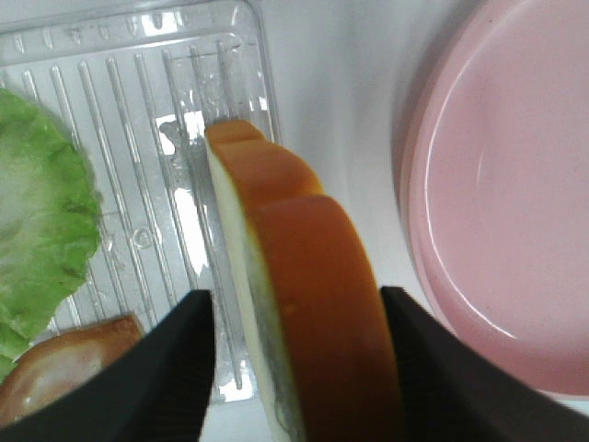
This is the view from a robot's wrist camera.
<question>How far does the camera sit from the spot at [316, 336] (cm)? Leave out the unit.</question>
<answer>8</answer>
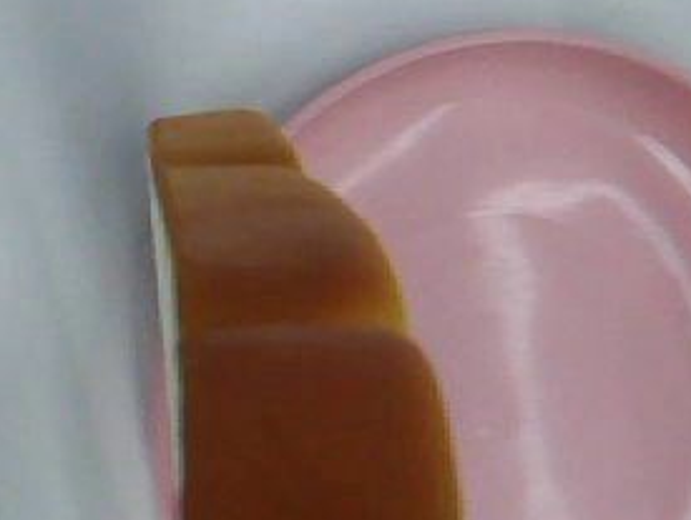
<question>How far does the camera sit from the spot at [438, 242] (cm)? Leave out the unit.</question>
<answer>35</answer>
